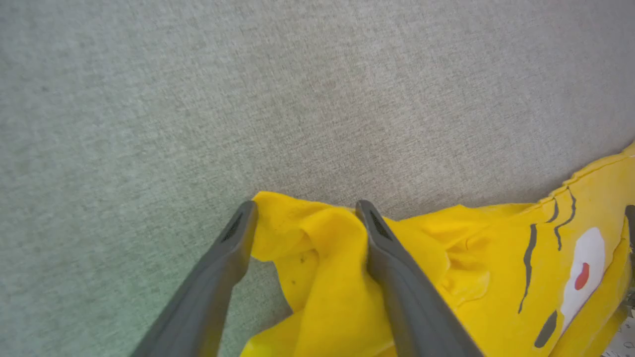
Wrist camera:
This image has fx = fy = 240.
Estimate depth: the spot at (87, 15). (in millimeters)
~91 mm.
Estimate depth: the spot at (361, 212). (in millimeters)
~98 mm.
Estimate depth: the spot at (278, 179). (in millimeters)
~110 mm.
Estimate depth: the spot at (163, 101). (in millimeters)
~98 mm.
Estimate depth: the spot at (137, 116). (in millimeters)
~95 mm.
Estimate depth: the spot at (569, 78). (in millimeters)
~197 mm.
